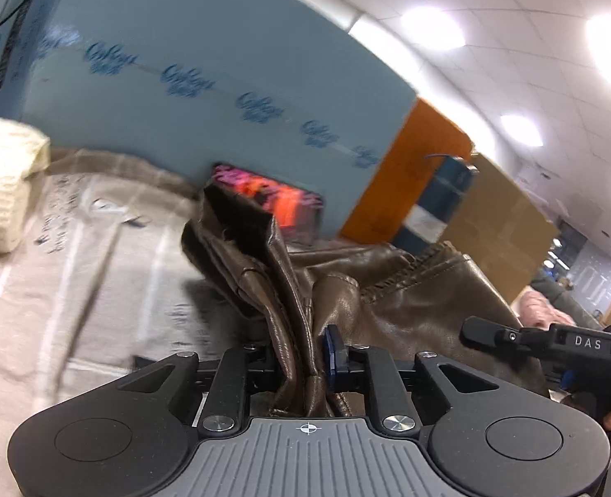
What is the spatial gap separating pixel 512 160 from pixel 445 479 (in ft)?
21.28

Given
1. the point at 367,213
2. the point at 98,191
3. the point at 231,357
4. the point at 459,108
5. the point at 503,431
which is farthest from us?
the point at 459,108

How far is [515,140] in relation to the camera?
4246 mm

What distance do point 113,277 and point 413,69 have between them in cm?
464.7

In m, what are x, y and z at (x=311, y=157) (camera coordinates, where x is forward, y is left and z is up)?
(0.367, -0.007, 0.112)

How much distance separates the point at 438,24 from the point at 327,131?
3.44 m

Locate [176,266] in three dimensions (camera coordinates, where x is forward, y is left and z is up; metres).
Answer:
(0.220, 0.099, -0.013)

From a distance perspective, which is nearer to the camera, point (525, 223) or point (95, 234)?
point (95, 234)

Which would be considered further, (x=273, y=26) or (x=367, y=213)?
(x=367, y=213)

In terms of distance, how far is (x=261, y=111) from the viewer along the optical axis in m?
0.30

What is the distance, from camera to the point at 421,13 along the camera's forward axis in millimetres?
2411

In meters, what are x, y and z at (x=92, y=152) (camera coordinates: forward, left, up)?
(0.233, 0.204, 0.093)

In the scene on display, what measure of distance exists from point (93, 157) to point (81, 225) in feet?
0.29

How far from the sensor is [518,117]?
3362mm

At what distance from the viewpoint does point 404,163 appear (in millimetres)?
488

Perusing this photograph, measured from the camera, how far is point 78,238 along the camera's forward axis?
0.18 metres

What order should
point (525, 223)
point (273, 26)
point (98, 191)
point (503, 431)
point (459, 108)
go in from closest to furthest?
point (503, 431)
point (98, 191)
point (273, 26)
point (525, 223)
point (459, 108)

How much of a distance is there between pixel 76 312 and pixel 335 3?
4.27 m

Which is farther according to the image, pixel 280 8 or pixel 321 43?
pixel 321 43

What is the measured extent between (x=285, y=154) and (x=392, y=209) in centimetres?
24.8

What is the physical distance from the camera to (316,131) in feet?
1.15

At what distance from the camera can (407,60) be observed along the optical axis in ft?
11.71

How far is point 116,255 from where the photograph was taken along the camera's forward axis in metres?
0.19
